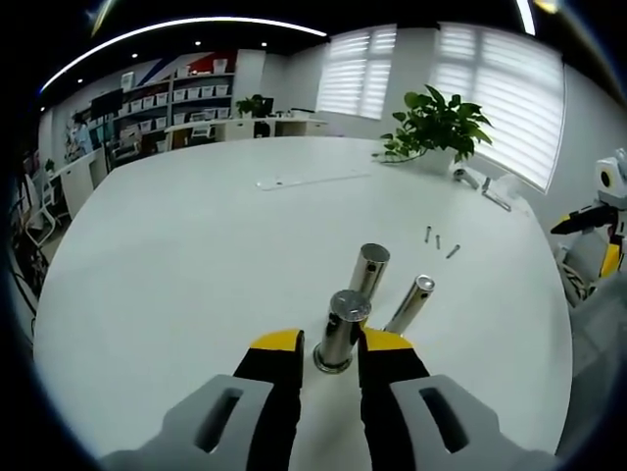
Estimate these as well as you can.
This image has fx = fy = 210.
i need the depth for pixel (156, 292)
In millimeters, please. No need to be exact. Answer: 138 mm
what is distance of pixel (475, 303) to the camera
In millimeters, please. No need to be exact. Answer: 184 mm
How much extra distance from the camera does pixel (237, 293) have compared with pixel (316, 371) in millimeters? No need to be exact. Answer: 42 mm
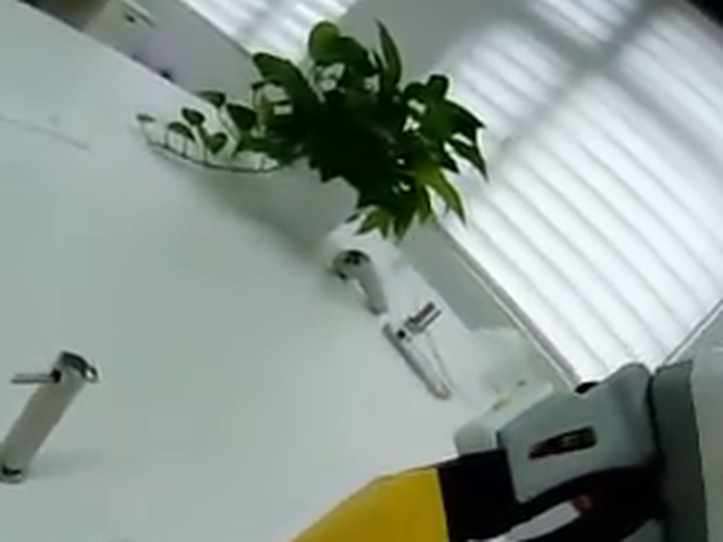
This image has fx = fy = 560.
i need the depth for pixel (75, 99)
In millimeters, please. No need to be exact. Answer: 622 mm
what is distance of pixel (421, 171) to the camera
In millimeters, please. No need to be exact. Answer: 831 mm
